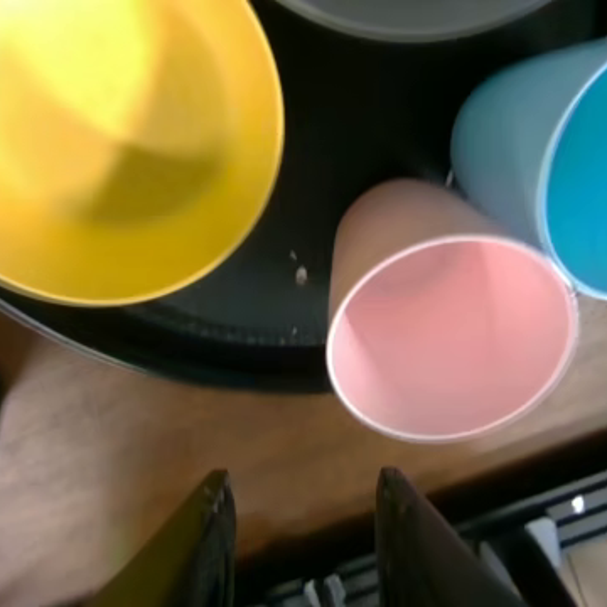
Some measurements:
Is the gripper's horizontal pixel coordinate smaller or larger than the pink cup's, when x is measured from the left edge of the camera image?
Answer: smaller
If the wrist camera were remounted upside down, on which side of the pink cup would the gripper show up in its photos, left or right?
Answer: right
